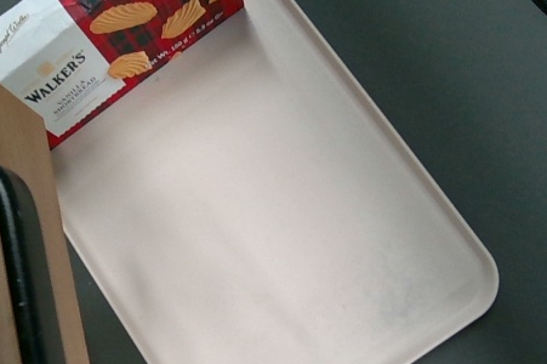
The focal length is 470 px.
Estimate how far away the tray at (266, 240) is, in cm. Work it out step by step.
Actual span ≈ 27.2 cm
Opposite edges: (118, 317), (385, 119)
Span in the image = √((385 − 118)² + (317 − 119)²) = 332 px
Depth = focal length × actual span ÷ span in the image = 470 × 27.2 ÷ 332 = 38.5 cm
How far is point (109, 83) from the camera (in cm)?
38.1
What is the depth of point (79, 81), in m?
0.357
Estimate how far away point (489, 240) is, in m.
0.365
